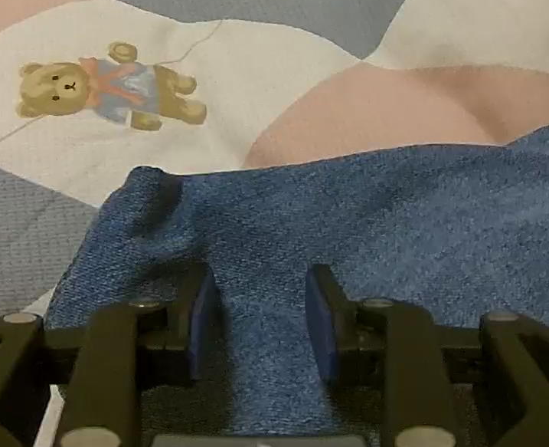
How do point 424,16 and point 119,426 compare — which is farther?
point 424,16

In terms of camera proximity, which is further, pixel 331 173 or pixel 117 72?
pixel 117 72

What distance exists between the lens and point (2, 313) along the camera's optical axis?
173mm

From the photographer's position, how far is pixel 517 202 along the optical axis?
6.56 inches

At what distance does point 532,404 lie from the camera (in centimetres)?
7.1

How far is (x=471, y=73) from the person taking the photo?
9.10 inches

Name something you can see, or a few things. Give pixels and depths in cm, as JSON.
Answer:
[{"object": "blue garment", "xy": [459, 232], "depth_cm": 16.1}]

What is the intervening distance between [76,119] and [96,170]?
26mm

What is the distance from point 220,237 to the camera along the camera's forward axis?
151 millimetres

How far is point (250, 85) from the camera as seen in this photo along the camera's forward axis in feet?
0.76

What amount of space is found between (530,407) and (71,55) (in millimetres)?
225

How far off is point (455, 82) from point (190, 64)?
0.12 m

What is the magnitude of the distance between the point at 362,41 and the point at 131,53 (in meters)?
0.10

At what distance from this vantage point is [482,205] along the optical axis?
16.6 centimetres

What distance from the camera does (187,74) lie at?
233mm

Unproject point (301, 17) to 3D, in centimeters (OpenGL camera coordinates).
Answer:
(1.3, 9.5, -25.3)

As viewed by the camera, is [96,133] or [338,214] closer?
[338,214]

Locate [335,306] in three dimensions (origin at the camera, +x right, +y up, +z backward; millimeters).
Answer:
(12, -17, -115)
